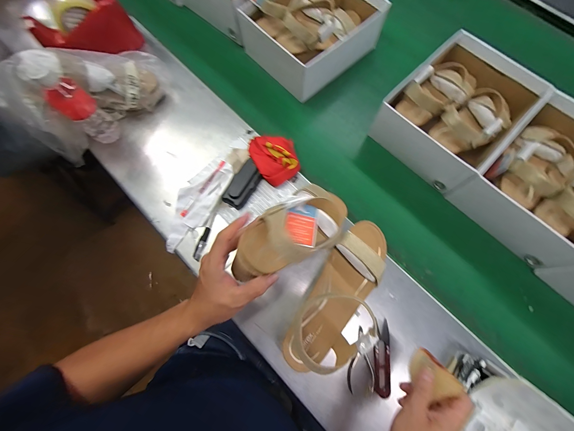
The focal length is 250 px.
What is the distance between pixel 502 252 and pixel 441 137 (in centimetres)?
25.9

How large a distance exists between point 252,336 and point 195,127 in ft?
1.534

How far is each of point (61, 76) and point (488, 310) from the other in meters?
0.892

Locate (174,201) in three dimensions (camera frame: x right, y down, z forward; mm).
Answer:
(-232, -30, 508)

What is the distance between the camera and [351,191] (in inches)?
20.83

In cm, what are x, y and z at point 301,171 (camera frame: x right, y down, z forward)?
(3.2, -9.8, 54.3)

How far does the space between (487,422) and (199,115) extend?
77.8 centimetres

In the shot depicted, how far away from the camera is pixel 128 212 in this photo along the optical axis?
1419mm

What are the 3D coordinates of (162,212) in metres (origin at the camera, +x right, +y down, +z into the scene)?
(-0.256, -0.005, 0.507)

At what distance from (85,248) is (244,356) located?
1.613 metres

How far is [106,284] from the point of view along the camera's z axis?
172.2 cm

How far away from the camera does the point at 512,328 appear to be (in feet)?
1.483

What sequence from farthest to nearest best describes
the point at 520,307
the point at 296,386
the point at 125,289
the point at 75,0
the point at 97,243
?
the point at 125,289, the point at 97,243, the point at 75,0, the point at 520,307, the point at 296,386

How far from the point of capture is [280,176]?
49.9 centimetres

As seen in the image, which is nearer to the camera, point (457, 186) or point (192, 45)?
point (457, 186)

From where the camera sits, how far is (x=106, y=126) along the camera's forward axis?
0.553 metres

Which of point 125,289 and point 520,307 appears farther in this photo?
point 125,289

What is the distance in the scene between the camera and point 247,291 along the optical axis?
0.935ft

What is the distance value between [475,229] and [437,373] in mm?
317

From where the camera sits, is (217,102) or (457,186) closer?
(457,186)

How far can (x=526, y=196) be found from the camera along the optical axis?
0.437m

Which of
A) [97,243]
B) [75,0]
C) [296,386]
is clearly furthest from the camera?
[97,243]

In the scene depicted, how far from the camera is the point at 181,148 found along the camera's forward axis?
55.8cm
